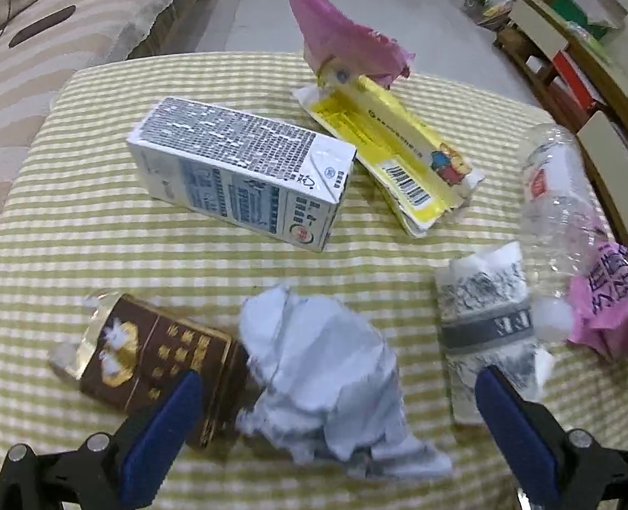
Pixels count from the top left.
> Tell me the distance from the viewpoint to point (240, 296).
Approximately 6.5 in
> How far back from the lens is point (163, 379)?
Approximately 4.7 in
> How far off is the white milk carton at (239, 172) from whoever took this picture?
Approximately 5.5 in
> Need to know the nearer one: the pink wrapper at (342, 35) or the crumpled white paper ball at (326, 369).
The crumpled white paper ball
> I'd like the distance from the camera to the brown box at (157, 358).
Approximately 4.8 in
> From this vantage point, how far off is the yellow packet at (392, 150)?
Approximately 7.6 in
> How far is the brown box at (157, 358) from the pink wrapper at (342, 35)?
Approximately 6.7 in
